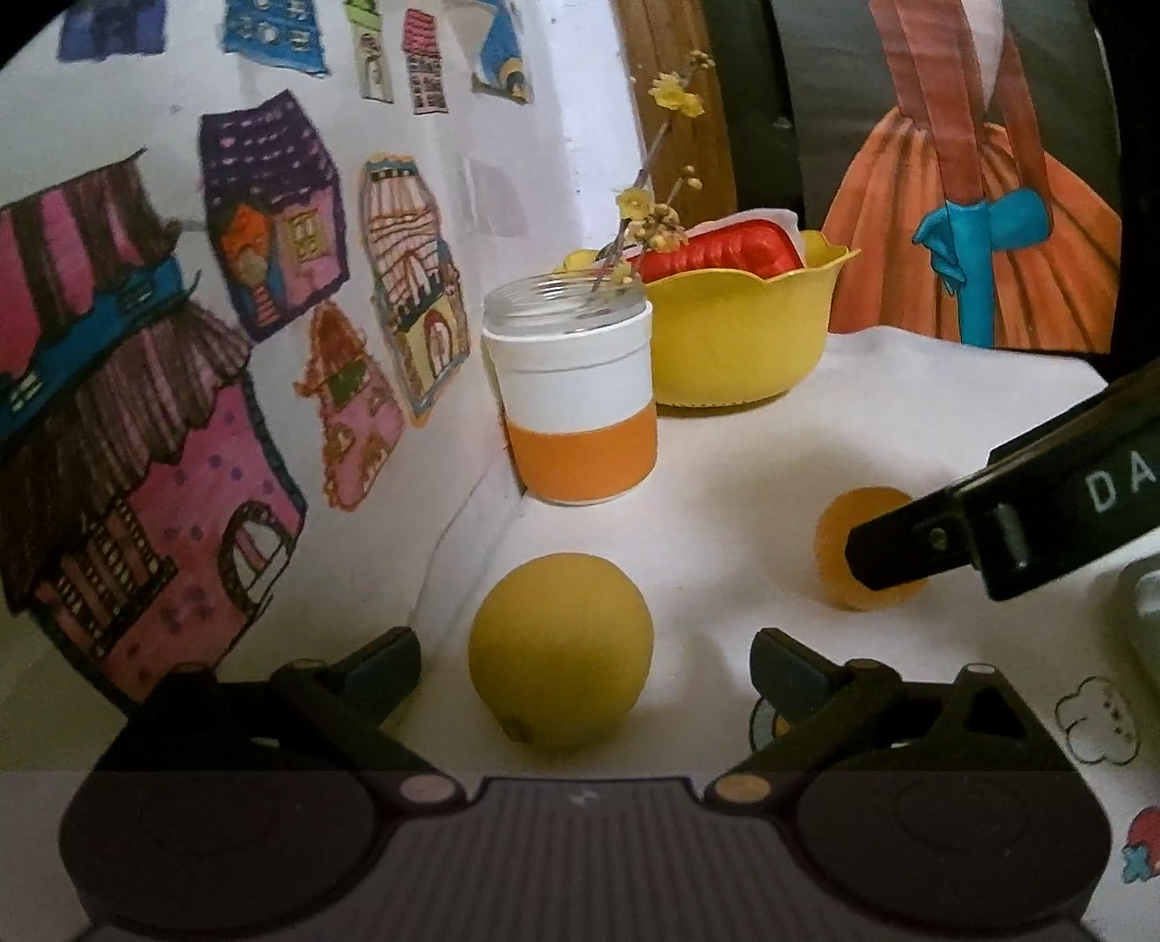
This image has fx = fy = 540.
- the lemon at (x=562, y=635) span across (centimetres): 5.6
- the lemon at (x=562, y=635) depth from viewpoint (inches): 5.6
